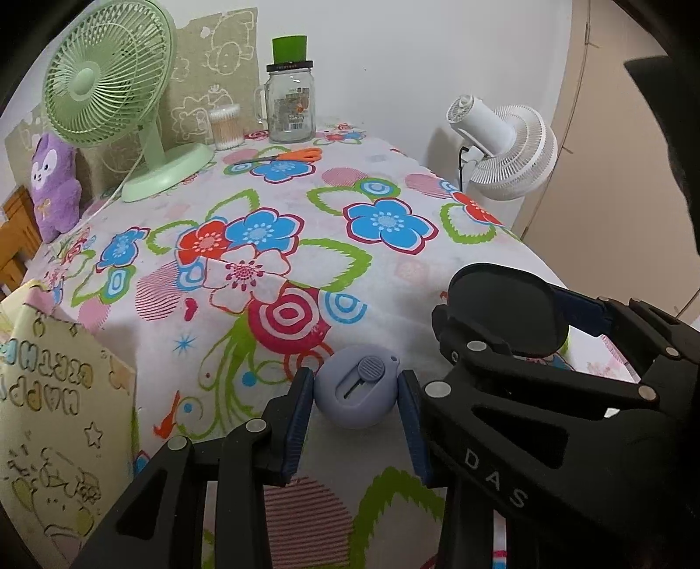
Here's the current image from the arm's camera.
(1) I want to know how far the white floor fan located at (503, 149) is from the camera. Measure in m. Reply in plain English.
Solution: 0.483 m.
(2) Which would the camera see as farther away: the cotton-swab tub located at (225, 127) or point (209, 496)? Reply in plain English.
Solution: The cotton-swab tub located at (225, 127) lies farther out.
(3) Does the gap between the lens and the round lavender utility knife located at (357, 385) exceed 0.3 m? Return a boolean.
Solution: false
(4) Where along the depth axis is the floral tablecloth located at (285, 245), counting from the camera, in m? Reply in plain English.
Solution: Around 0.206 m.
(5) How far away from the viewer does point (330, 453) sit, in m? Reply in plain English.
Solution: Maybe 0.118 m.
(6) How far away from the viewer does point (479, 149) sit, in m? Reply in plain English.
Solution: Looks like 0.515 m.
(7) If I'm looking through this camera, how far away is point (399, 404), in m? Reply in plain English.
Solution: Roughly 0.110 m from the viewpoint.
